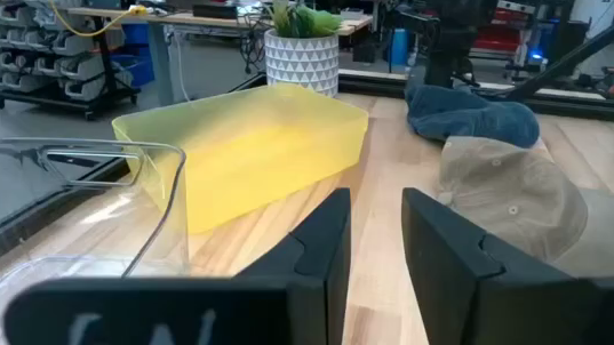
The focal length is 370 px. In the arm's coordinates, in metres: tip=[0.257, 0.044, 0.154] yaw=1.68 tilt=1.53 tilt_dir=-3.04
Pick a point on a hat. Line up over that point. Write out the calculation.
Hat: at (600, 234)
Where the gripper would land: below the image
Error right in the image: about 0.222 m
Error up in the image: about 0.175 m
Image right, in the arm's axes = (cos(yaw), sin(yaw)) = (cos(1.68), sin(1.68)) = (-0.109, 0.994)
Image up, in the arm's axes = (-sin(yaw), cos(yaw)) = (-0.994, -0.109)
Move = error right * image right + error up * image up = 0.222 * (-0.109, 0.994) + 0.175 * (-0.994, -0.109) = (-0.198, 0.202) m
Target = tip + move = (0.257, 0.044) + (-0.198, 0.202) = (0.059, 0.246) m
Distance to move = sqrt((-0.198)^2 + 0.202^2) = 0.283 m
Already lined up (within 0.02 m)? 0.283 >= 0.02, so no
